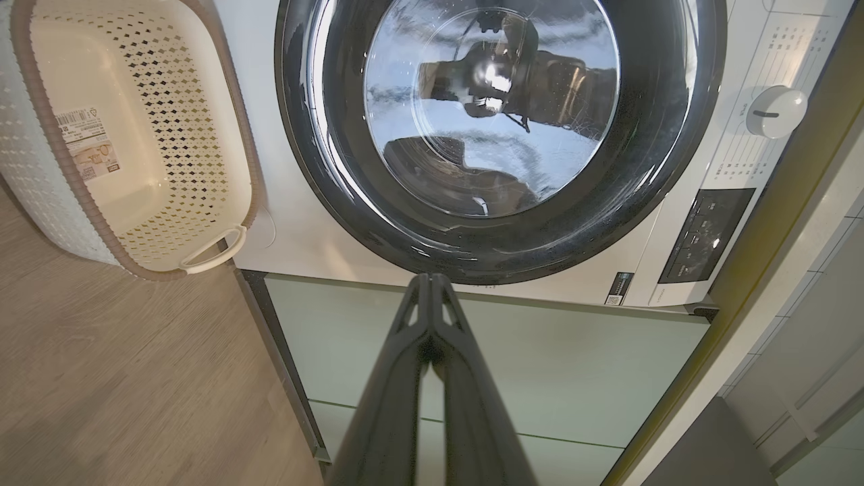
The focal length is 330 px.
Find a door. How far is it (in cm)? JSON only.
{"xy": [499, 259], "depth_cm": 45.9}
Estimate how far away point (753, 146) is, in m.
0.367
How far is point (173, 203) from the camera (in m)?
0.476
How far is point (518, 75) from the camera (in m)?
0.392
